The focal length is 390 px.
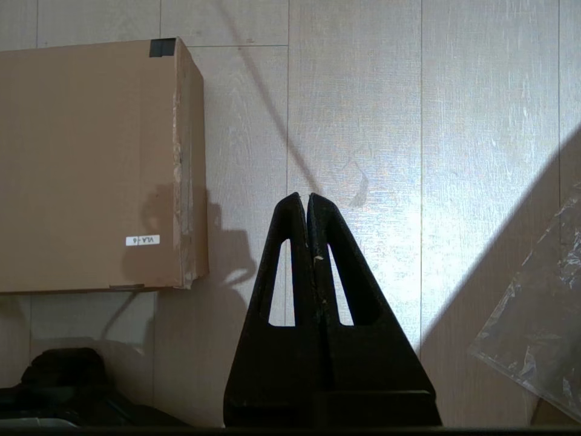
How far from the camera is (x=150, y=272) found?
18.77 inches

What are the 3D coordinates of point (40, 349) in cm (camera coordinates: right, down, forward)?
(-42.0, 22.0, 63.7)

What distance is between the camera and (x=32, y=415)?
0.353m

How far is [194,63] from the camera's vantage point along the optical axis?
67.0cm

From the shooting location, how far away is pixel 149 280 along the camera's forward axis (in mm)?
478

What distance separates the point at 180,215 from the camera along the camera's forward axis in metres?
0.499

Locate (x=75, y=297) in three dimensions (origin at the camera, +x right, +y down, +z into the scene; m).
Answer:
(-0.362, 0.134, 0.645)

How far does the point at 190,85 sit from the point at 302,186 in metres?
0.235

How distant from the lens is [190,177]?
56.1 cm

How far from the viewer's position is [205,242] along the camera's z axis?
2.065ft

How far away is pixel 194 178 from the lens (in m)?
0.585
